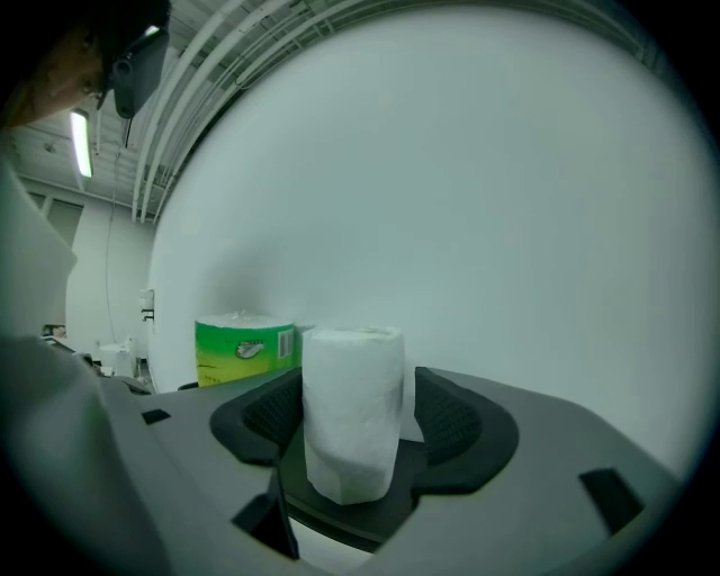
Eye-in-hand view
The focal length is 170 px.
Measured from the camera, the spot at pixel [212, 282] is 0.288 meters away.
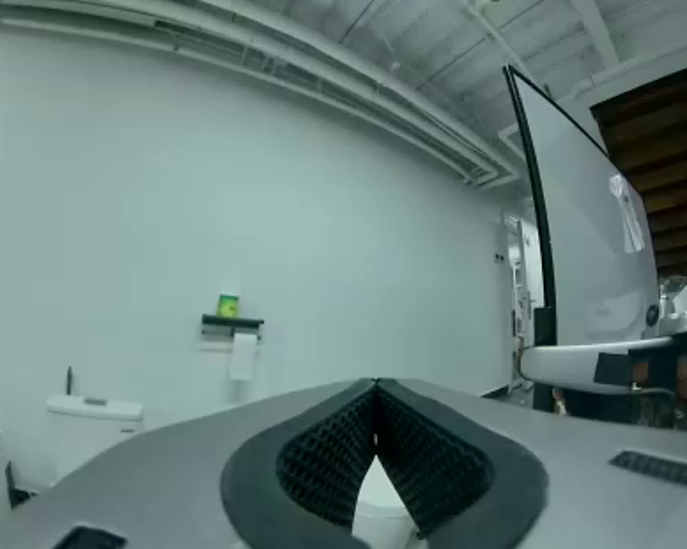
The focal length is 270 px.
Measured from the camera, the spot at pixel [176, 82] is 1.229 meters away.
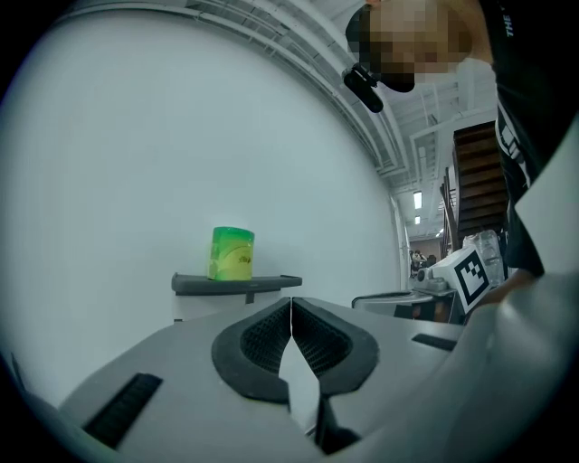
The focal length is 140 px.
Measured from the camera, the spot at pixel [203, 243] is 0.282 meters away.
